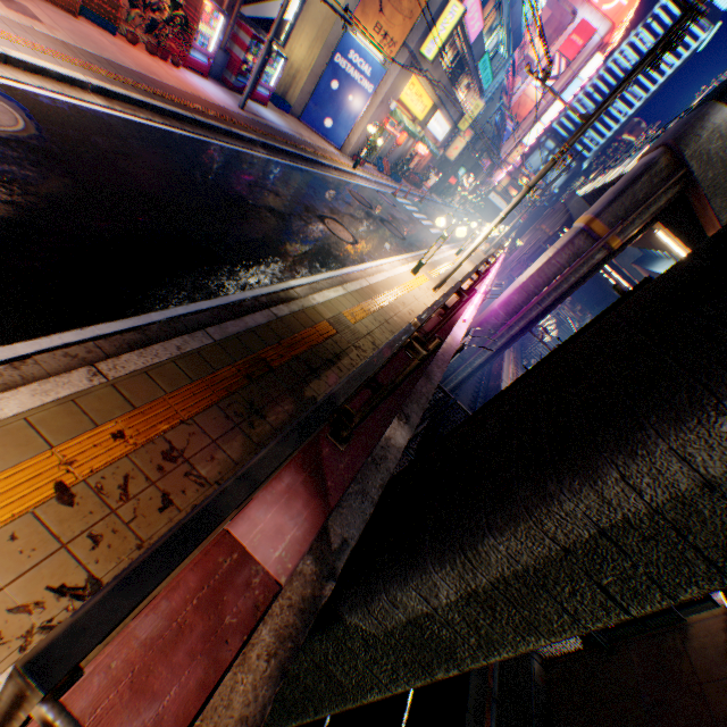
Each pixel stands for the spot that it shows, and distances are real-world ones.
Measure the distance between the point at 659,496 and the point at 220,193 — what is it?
8.96 meters

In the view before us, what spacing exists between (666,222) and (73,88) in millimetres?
18005

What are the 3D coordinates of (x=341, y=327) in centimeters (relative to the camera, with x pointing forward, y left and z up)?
(688, 42, 68)

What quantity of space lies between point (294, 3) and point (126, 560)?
774 inches

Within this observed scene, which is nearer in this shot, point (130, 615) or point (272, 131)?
point (130, 615)

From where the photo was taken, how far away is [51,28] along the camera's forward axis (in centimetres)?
791

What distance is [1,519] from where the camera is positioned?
2.33 meters

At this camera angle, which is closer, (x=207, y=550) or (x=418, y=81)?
(x=207, y=550)

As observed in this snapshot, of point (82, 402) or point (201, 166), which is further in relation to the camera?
point (201, 166)

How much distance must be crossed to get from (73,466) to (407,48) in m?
23.1

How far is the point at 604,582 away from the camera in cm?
305

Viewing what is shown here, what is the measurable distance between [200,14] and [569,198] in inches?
1563

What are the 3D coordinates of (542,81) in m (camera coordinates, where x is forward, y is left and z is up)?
(9.95, -4.89, 7.72)

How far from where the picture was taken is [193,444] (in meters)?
3.49

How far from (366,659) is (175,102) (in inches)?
501

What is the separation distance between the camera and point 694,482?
2.55 metres

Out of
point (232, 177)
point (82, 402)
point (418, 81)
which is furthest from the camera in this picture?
point (418, 81)

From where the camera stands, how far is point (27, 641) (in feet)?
6.81

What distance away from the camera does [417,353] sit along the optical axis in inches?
104

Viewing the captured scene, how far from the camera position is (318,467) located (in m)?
2.89

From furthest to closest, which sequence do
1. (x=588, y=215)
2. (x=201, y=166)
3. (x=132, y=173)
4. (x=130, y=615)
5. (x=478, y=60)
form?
(x=478, y=60), (x=588, y=215), (x=201, y=166), (x=132, y=173), (x=130, y=615)

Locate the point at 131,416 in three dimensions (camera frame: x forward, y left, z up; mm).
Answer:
(3291, 2103, -478)

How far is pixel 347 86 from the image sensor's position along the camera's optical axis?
60.9 ft
